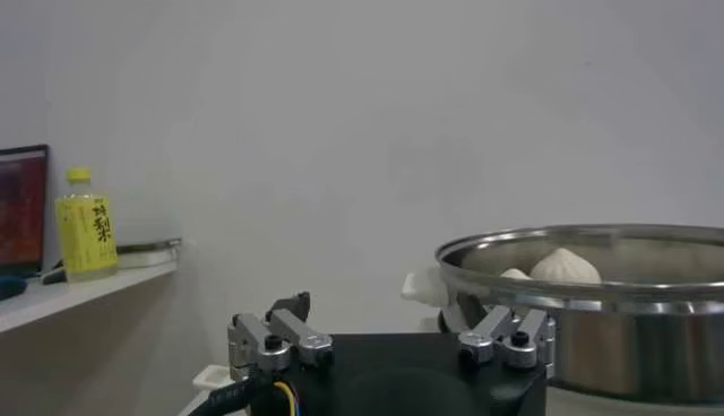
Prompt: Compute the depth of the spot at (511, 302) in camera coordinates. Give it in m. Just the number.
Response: 0.262

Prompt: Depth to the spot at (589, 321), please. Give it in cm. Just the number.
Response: 23.3

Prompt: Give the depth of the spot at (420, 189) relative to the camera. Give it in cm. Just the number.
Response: 62.2

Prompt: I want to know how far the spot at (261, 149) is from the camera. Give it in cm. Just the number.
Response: 64.2

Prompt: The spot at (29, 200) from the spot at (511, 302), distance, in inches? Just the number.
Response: 32.2

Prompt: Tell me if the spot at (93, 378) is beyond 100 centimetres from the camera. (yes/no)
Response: No

